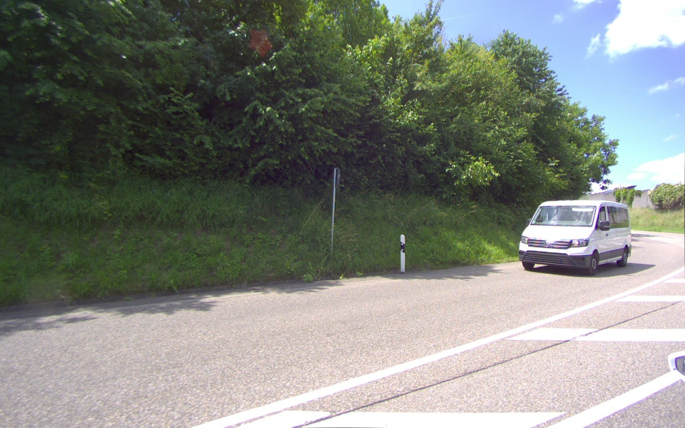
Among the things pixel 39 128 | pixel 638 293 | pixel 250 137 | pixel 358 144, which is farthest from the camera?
pixel 358 144

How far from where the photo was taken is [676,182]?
187ft

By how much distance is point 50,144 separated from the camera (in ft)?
25.4

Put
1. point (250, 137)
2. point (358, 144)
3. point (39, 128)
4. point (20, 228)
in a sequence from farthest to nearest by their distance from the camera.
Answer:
point (358, 144)
point (250, 137)
point (39, 128)
point (20, 228)

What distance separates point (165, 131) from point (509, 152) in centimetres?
1640

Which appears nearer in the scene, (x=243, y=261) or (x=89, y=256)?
(x=89, y=256)

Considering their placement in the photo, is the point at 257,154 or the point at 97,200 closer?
the point at 97,200

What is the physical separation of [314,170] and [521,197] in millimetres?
12330

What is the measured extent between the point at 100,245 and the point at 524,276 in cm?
1032

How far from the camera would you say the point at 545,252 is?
11277 millimetres

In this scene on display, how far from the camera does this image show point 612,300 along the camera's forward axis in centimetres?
686

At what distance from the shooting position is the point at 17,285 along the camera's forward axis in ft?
19.2

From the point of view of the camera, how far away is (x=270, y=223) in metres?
10.1

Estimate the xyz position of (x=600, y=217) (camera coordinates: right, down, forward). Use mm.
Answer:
(8218, 19, 11312)

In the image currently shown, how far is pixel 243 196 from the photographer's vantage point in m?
10.3

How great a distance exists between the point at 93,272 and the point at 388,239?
27.0 feet

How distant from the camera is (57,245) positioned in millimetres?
6807

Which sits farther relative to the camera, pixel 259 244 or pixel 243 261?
pixel 259 244

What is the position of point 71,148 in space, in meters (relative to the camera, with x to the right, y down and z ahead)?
(-6.62, -1.57, 8.49)

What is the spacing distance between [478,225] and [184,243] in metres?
12.7

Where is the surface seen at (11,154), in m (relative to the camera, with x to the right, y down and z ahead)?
(-7.15, -1.29, 7.53)

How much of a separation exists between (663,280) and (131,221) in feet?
44.3

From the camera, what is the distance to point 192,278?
742 centimetres
